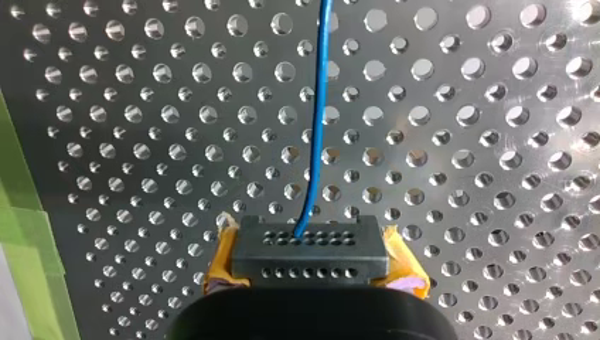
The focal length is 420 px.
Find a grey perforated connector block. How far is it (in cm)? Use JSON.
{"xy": [338, 254], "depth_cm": 10.7}
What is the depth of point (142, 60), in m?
0.205
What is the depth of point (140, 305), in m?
0.275
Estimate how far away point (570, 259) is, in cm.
20.6
